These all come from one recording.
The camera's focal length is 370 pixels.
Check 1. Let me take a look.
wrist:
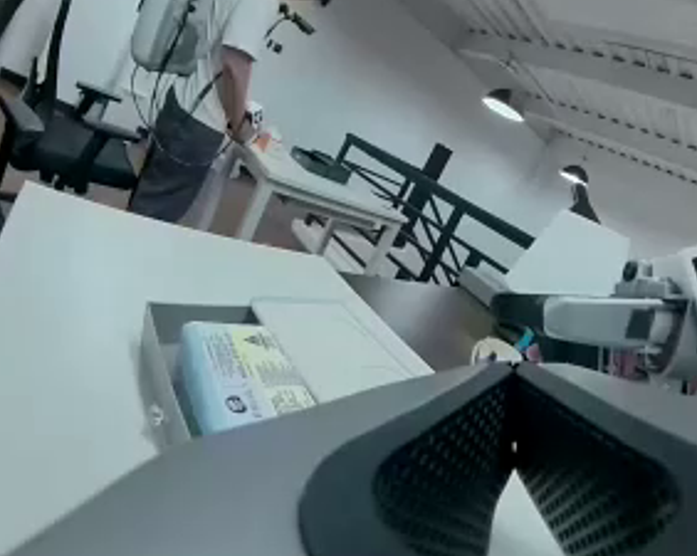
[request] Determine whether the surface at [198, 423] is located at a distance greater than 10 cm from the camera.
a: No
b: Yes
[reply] b
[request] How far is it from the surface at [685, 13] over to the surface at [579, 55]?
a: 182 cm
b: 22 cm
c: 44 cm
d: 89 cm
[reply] a
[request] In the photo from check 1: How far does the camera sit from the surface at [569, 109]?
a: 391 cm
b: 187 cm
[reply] a
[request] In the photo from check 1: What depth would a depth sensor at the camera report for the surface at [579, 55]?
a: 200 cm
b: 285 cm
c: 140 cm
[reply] b
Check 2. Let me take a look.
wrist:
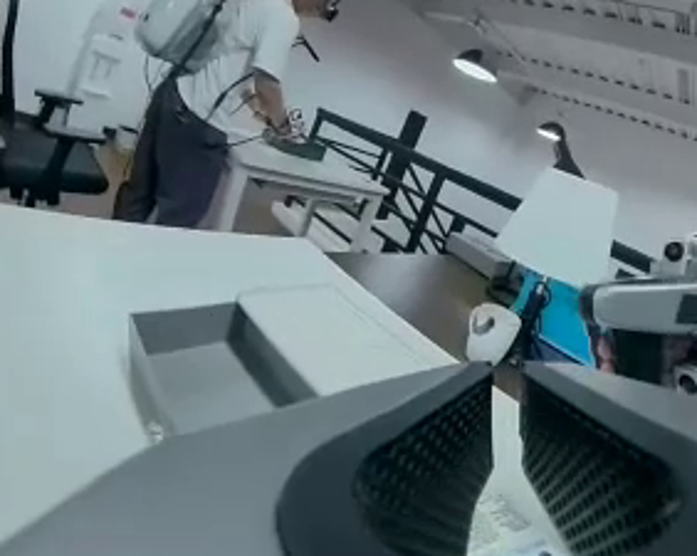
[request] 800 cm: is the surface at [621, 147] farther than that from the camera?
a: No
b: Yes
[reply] a
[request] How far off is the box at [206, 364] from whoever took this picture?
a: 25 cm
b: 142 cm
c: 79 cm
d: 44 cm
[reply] d
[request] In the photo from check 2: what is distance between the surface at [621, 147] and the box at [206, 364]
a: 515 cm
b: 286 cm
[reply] a
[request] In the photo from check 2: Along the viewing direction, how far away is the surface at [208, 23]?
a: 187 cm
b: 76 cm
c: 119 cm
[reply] c
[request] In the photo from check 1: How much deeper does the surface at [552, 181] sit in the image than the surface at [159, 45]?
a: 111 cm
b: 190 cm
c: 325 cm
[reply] c
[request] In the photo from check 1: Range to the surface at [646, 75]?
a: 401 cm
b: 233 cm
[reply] b
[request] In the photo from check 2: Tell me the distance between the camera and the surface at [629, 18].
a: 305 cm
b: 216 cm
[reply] b
